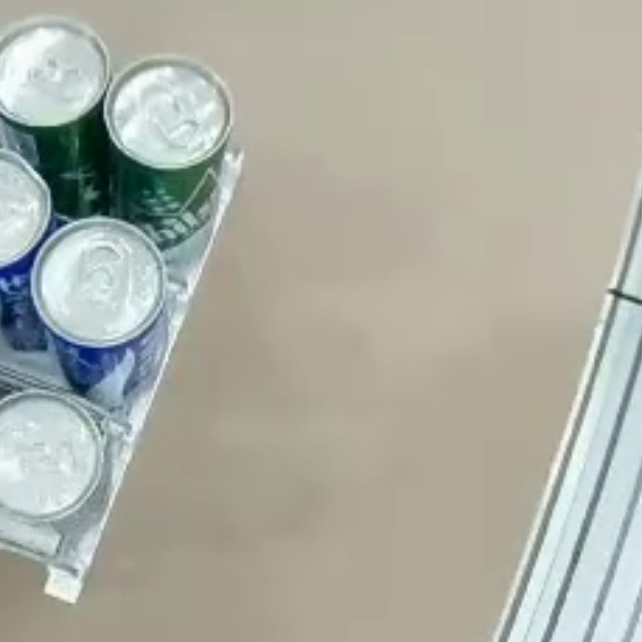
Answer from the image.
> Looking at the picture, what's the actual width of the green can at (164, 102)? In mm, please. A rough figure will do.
roughly 44 millimetres
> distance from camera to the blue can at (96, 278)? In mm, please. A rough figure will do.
roughly 381 millimetres
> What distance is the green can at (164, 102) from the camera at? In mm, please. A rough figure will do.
roughly 392 millimetres
